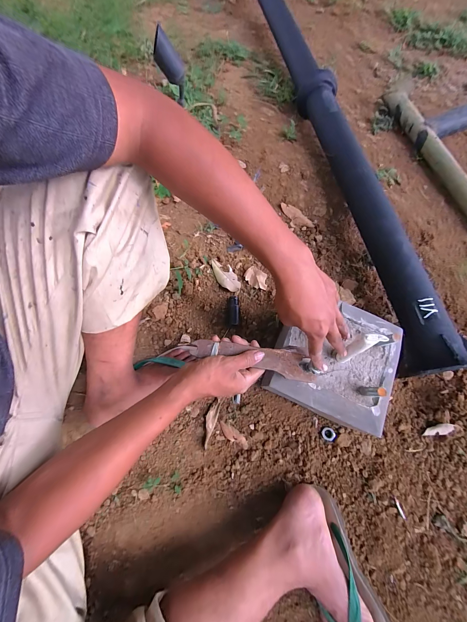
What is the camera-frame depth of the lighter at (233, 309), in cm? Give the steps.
Edge pixels: (232, 295), (234, 326)
Physical size across the line of sight ≈ 7.5 cm
Size in pixels = √((234 - 232)² + (326 - 295)²) = 31 px
Focal length ≈ 250 px
Distance = focal length · physical size / size in pixels = 250 · 7.5 / 31 = 60.5 cm
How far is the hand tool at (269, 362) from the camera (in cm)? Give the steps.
Edge pixels: (187, 346), (314, 375)
Physical size across the line of sight ≈ 21.1 cm
Size in pixels = √((314 - 187)² + (375 - 346)²) = 130 px
Distance = focal length · physical size / size in pixels = 250 · 21.1 / 130 = 40.6 cm
